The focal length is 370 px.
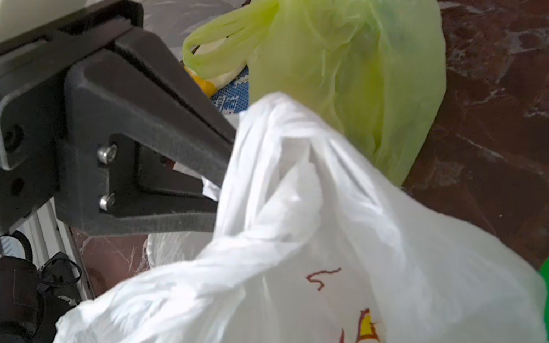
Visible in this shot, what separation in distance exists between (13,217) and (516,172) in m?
0.406

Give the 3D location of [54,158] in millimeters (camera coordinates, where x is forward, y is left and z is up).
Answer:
(117, 78, 5)

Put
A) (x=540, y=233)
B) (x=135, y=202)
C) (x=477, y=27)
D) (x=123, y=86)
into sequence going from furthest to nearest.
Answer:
(x=477, y=27), (x=540, y=233), (x=135, y=202), (x=123, y=86)

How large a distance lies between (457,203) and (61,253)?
468 mm

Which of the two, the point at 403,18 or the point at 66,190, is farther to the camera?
the point at 403,18

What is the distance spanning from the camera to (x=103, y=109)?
0.106 metres

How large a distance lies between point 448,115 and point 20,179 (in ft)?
1.357

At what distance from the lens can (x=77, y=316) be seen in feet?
0.311

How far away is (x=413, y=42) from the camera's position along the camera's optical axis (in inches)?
13.34

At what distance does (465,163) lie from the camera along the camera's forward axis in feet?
1.336

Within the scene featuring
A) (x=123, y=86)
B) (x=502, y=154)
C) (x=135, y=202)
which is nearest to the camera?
(x=123, y=86)

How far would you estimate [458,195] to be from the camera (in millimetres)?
394

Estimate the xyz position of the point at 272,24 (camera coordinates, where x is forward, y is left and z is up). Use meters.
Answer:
(0.331, 0.007, 0.115)

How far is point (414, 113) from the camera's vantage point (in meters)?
0.352

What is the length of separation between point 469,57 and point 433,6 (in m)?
0.147

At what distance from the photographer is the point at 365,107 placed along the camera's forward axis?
14.68 inches

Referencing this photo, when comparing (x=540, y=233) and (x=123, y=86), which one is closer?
(x=123, y=86)

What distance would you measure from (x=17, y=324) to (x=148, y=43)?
33.8cm

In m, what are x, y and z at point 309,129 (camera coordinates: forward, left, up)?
(0.112, -0.008, 0.011)

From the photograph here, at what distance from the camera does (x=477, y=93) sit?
1.443 feet

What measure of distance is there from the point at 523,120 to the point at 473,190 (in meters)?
0.077

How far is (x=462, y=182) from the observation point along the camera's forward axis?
39.9cm

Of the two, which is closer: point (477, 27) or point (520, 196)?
point (520, 196)
